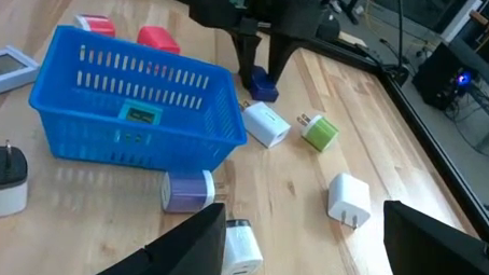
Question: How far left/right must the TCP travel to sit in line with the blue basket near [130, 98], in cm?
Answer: Roughly 15.8 centimetres left for the blue basket near [130, 98].

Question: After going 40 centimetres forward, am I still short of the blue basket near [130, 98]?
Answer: no

